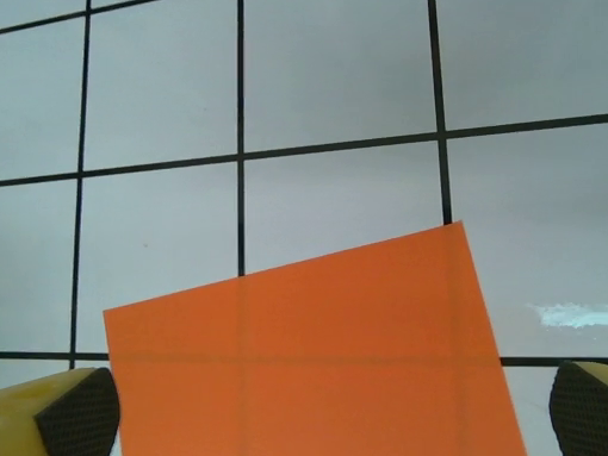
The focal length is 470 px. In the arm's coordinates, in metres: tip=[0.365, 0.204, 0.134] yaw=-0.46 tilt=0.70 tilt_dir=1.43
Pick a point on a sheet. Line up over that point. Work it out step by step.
Sheet: pixel (314, 379)
Where the gripper would land: (403, 345)
Offset right in the image ≈ -0.041 m
Offset up in the image ≈ -0.015 m
Image right, in the arm's axes = (cos(yaw), sin(yaw)) = (cos(-0.46), sin(-0.46)) = (0.896, -0.444)
Image up, in the arm's axes = (-sin(yaw), cos(yaw)) = (0.444, 0.896)
Move = offset right × image right + offset up × image up = -0.041 × (0.896, -0.444) + (-0.015) × (0.444, 0.896) = (-0.043, 0.005) m
New position = tip + move = (0.365, 0.204) + (-0.043, 0.005) = (0.322, 0.209) m
Length of the move = √((-0.043)² + 0.005²) = 0.043 m
Lined up already (within 0.02 m)? 0.043 ≥ 0.02, so no
